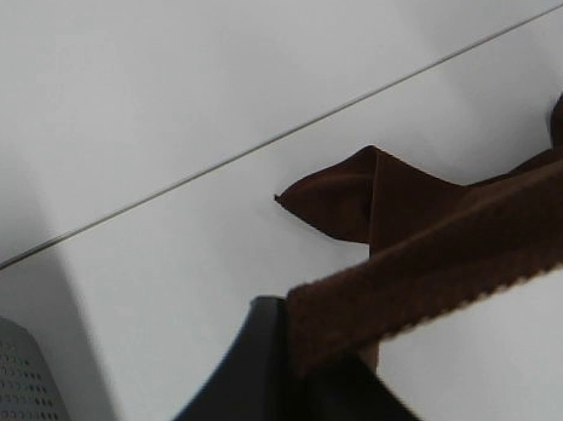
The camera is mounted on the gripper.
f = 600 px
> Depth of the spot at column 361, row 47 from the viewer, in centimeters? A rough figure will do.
Approximately 54 cm.
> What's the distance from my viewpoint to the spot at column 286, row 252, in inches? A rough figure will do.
The camera is 19 in from the spot at column 286, row 252.
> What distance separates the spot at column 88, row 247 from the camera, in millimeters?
It's 505 mm away.
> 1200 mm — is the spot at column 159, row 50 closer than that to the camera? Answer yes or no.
yes
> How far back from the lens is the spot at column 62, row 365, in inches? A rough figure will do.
The depth is 19 in.
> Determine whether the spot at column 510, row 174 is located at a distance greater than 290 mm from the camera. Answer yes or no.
yes
